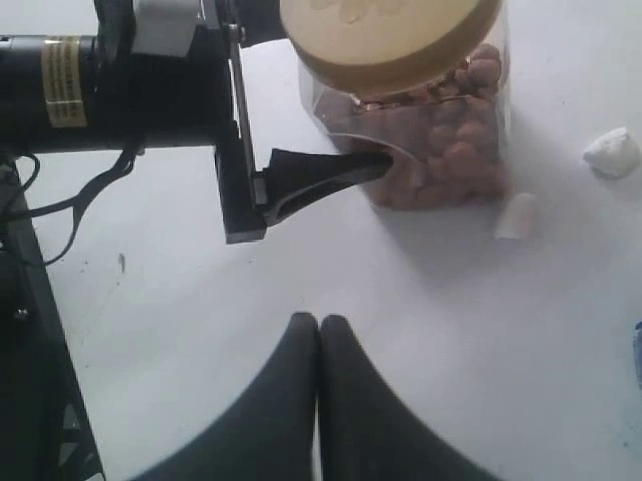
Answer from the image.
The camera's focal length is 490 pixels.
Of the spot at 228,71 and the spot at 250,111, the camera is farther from the spot at 250,111.
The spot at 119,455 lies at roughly 34 cm from the camera.
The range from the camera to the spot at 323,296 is 33 cm.
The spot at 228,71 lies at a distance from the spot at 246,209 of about 6 cm.
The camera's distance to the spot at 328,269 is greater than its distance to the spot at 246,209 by 10 cm.
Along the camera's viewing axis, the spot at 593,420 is 25 cm out.
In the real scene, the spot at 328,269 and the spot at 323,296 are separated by 2 cm, point to point.
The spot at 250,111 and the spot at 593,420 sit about 32 cm from each other.
